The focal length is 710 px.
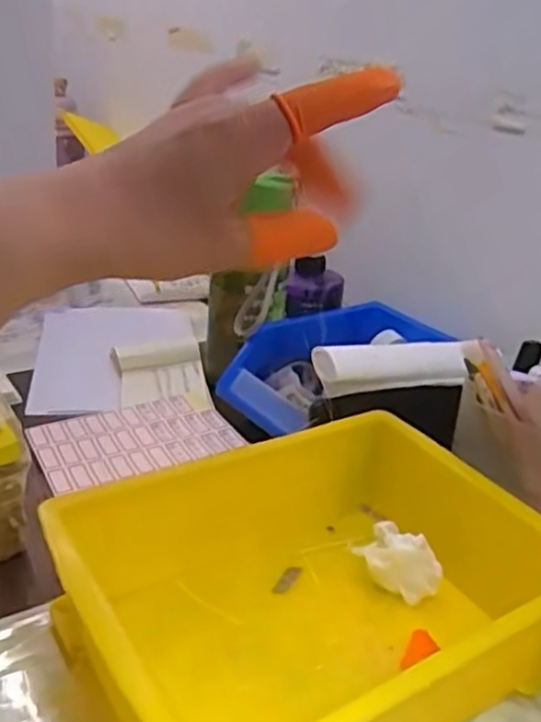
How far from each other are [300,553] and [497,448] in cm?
14.7

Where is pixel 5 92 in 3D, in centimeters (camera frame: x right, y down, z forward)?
(-44.1, -44.7, 117.0)

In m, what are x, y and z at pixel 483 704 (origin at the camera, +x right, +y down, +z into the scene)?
(0.108, 0.175, 0.372)

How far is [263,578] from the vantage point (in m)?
0.42

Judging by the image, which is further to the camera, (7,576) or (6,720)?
(7,576)

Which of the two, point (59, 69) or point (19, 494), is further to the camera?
point (59, 69)

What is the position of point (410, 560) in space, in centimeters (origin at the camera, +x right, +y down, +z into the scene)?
(8.2, 11.6, 42.2)

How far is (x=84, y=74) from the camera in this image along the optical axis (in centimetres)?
117.6

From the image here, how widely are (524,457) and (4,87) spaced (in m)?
1.05

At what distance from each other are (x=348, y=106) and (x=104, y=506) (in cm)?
23.6

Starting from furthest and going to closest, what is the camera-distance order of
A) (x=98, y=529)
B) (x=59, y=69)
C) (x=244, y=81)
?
1. (x=59, y=69)
2. (x=98, y=529)
3. (x=244, y=81)

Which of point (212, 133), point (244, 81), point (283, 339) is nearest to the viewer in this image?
point (212, 133)

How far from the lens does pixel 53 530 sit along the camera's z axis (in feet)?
1.17

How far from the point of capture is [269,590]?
42.3 centimetres

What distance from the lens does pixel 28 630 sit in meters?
0.39

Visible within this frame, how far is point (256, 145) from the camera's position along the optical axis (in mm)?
244

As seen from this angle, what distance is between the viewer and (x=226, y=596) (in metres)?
0.41

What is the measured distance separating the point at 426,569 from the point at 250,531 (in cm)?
10.5

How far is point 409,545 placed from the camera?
425 millimetres

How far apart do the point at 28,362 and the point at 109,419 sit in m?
0.16

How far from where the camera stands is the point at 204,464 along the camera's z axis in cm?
41.2

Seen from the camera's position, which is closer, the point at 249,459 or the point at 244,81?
the point at 244,81

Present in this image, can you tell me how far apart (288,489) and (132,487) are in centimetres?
10.7
